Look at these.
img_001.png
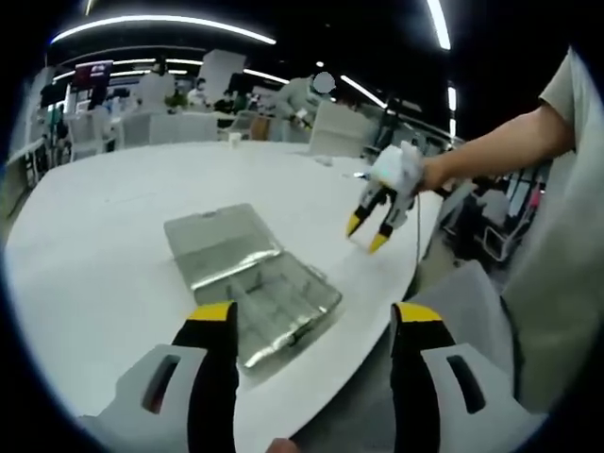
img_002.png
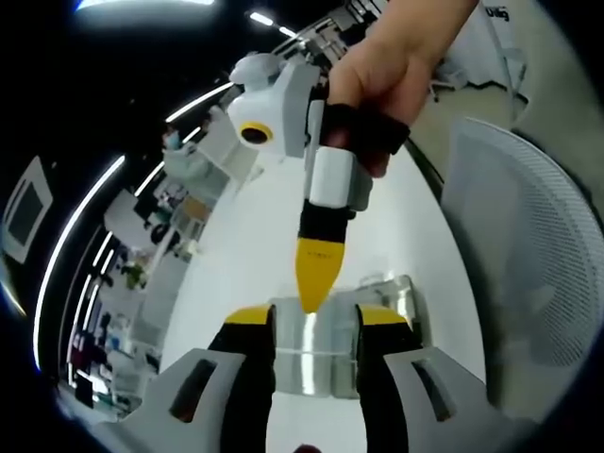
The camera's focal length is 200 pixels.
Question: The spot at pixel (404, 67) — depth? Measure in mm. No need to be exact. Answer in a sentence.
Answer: Measured from the camera, the spot at pixel (404, 67) is 113 millimetres away.

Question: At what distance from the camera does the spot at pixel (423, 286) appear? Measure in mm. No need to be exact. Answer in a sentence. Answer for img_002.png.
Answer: The range from the camera to the spot at pixel (423, 286) is 251 millimetres.

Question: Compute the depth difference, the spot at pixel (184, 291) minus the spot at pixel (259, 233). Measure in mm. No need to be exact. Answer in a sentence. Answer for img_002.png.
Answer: From the viewpoint, the spot at pixel (184, 291) is farther than the spot at pixel (259, 233) by approximately 185 millimetres.

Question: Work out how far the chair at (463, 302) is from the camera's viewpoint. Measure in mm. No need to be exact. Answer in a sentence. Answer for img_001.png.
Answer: The image puts the chair at (463, 302) at a depth of 204 millimetres.

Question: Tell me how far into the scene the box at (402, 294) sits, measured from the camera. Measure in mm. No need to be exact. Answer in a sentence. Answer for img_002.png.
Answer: The box at (402, 294) sits 240 millimetres from the camera.

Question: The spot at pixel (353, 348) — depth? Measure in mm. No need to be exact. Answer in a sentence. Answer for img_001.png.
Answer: The camera is separated from the spot at pixel (353, 348) by 235 millimetres.

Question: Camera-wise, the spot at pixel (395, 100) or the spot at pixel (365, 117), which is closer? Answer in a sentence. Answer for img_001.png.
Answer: Of the spot at pixel (395, 100) and the spot at pixel (365, 117), the shallower in depth is the spot at pixel (365, 117).

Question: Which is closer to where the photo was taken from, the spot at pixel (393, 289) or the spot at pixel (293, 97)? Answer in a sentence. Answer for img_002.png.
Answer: Between the spot at pixel (393, 289) and the spot at pixel (293, 97), the lens is nearest to the spot at pixel (293, 97).

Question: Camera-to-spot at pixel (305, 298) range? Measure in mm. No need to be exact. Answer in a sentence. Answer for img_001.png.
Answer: The spot at pixel (305, 298) appears at a camera distance of 296 millimetres.

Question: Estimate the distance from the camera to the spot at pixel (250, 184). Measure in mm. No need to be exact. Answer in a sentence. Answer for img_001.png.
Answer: Looking through the camera, the spot at pixel (250, 184) is about 622 millimetres away.

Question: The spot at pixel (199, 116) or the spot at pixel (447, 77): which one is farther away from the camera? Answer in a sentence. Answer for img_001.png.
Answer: From the camera's viewpoint, the farther of the spot at pixel (199, 116) and the spot at pixel (447, 77) is the spot at pixel (447, 77).

